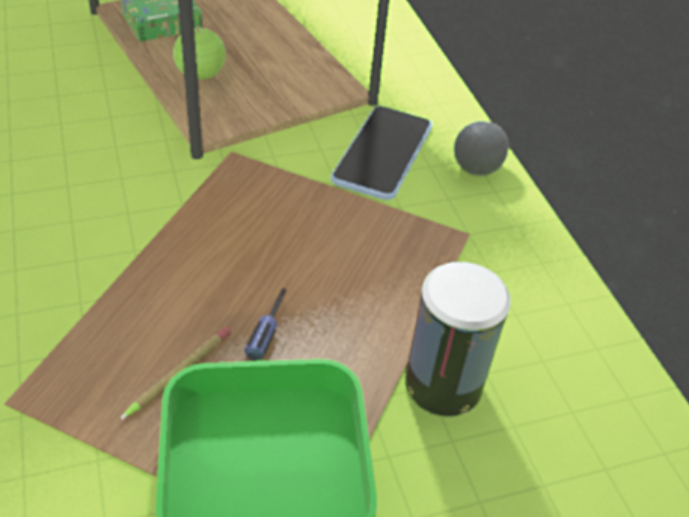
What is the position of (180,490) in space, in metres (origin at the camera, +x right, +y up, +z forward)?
(-0.122, -0.172, 0.614)

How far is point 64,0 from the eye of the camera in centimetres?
109.8

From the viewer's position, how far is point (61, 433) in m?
0.646

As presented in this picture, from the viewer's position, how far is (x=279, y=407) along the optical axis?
669 millimetres

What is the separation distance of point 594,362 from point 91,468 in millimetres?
432

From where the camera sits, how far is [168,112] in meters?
0.935

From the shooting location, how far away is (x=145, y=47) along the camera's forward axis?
3.320ft

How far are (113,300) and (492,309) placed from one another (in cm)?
34.4

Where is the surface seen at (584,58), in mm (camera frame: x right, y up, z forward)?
(697, 583, 2387)

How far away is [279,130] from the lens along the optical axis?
0.930m

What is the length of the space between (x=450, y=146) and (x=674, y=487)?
17.23 inches

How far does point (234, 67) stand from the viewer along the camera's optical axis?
0.995 metres

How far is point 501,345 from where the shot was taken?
73.6 cm

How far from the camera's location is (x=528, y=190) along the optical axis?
88.7cm

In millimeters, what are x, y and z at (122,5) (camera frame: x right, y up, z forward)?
(-284, 325, 1044)

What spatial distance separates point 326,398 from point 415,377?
7.6cm
